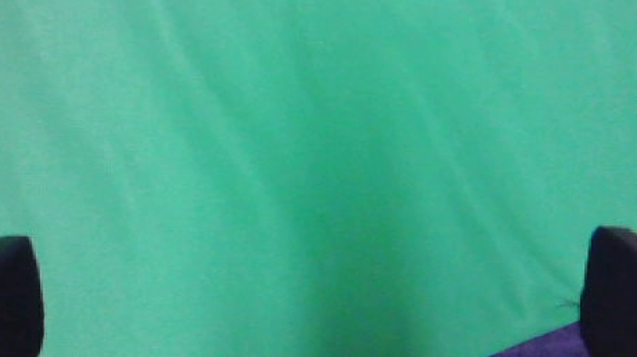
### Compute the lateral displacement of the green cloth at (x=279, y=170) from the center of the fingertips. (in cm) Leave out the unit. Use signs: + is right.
-1.5

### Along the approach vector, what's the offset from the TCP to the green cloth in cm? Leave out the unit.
23.4

